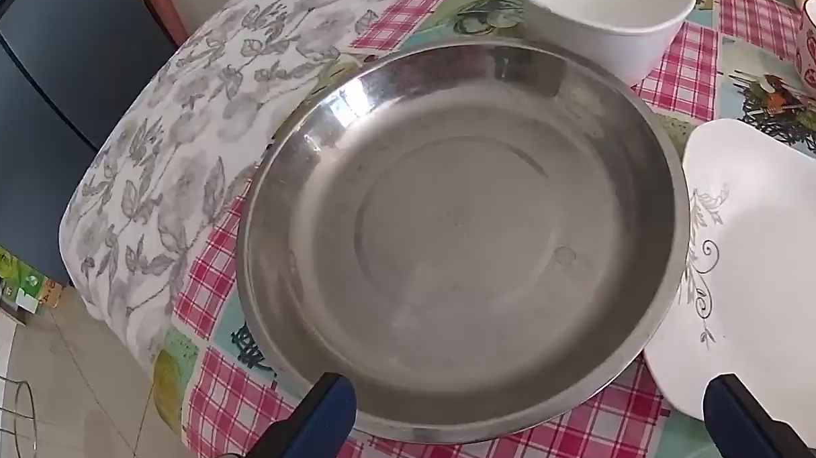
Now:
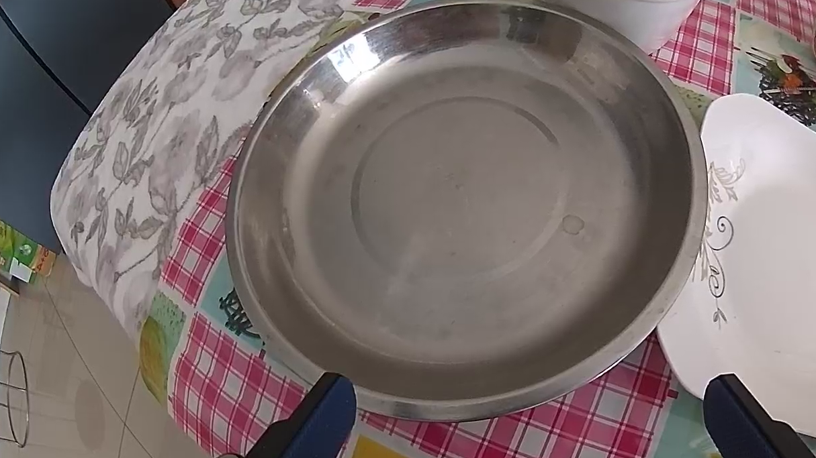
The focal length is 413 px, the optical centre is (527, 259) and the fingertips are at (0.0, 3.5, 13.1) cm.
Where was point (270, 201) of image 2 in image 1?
[277, 242]
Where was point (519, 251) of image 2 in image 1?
[517, 281]
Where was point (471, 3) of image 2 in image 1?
[461, 44]
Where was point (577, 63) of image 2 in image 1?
[564, 99]
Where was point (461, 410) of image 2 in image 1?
[464, 433]
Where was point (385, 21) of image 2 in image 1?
[380, 65]
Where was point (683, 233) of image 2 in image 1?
[667, 259]
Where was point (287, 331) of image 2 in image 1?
[297, 362]
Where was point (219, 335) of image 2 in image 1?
[232, 368]
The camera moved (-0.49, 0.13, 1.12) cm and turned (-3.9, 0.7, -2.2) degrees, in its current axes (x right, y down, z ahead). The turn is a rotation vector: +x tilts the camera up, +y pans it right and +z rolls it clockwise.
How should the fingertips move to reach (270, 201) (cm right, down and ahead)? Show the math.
Same point in image 1: (277, 242)
Lens distortion: too large to triangulate
Depth by eye ≈ 18.4 cm
Right of the camera ≈ -13.4 cm
Down from the camera ≈ -3.0 cm
Offset = (right, down, depth) - fingertips = (-13.4, -3.0, 18.4) - (0.0, 3.5, 13.1) = (-13.4, -6.5, 5.3) cm
Would closing now pinch that exact spot? no
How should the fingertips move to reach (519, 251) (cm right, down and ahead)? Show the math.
Same point in image 1: (517, 281)
Lens distortion: small
With the camera's turn undone = (517, 281) rotated by (3.9, -0.7, 2.2) degrees = (512, 252)
Disparity in x = 512 - 519 = -7 px, too small to triangulate
Depth by eye ≈ 19.0 cm
Right of the camera = (x - centre x) × depth / focal length = (519 - 527) × 19.0 / 413 = -0.4 cm
Down from the camera = (y - centre y) × depth / focal length = (251 - 259) × 19.0 / 413 = -0.4 cm
Offset = (right, down, depth) - fingertips = (-0.4, -0.4, 19.0) - (0.0, 3.5, 13.1) = (-0.4, -3.9, 5.9) cm
Would closing now pinch that exact spot? no
